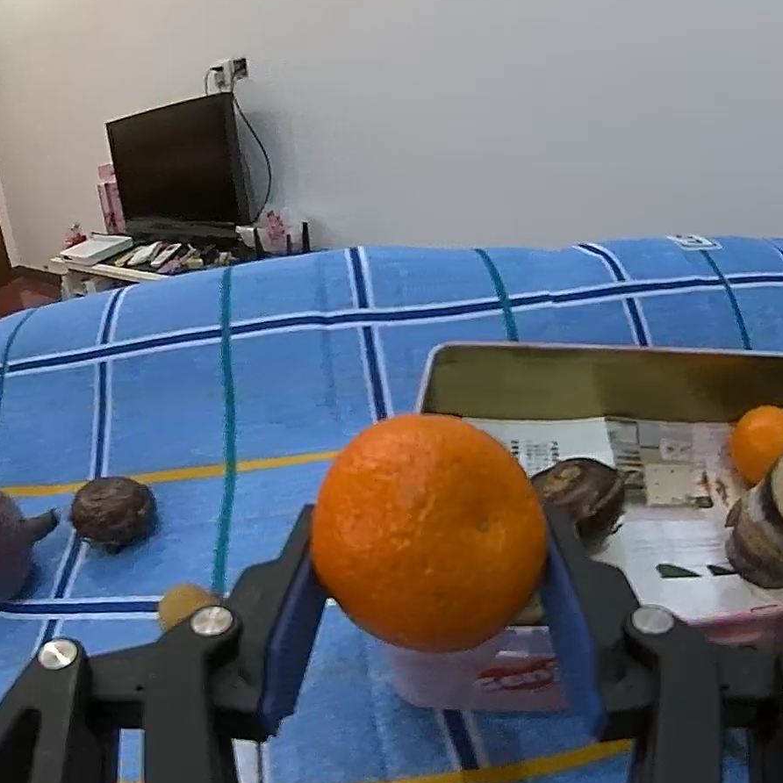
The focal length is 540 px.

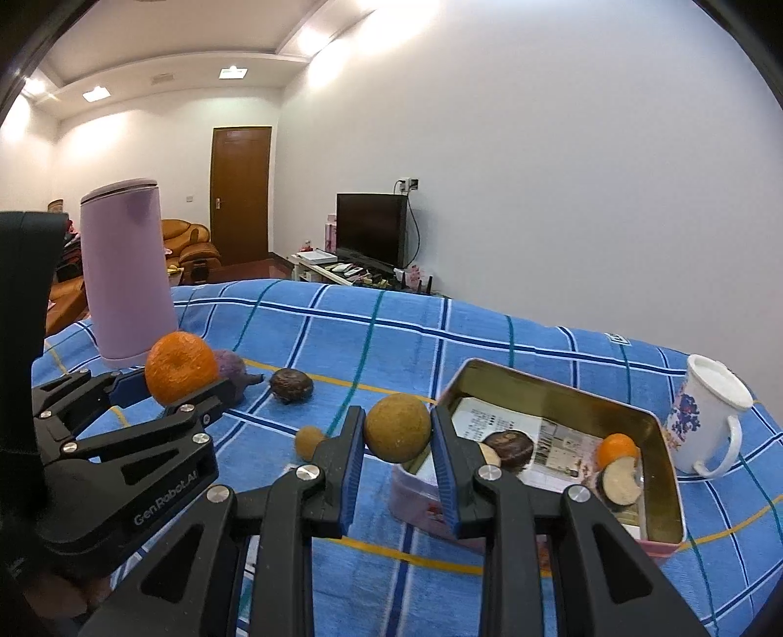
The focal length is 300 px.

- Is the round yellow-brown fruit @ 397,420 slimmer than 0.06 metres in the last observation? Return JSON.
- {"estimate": true}
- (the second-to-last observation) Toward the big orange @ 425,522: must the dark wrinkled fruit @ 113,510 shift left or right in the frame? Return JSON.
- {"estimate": "right"}
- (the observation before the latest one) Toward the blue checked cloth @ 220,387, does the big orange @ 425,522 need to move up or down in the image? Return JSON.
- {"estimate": "up"}
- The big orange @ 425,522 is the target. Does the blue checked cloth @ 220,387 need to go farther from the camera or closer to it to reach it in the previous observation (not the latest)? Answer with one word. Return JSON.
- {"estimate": "closer"}
